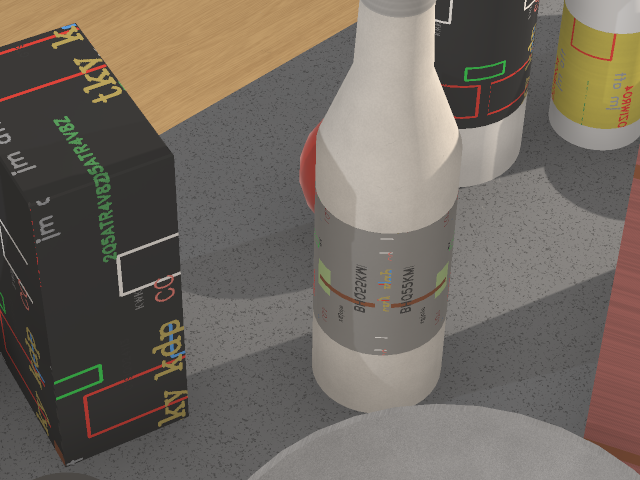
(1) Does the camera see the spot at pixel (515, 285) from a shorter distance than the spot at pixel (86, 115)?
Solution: no
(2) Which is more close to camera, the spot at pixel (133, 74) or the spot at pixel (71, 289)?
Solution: the spot at pixel (71, 289)
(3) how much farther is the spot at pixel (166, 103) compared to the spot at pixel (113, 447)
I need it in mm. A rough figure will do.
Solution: 1355 mm
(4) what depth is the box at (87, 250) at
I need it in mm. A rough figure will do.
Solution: 703 mm
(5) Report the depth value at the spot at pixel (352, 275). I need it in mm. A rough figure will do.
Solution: 751 mm
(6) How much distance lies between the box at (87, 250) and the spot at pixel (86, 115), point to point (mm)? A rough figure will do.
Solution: 54 mm
